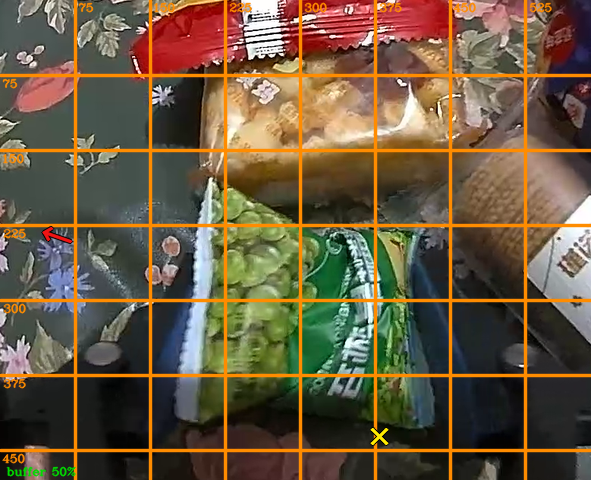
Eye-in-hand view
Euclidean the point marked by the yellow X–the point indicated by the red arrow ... 0.110 m
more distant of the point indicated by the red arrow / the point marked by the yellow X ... The point indicated by the red arrow
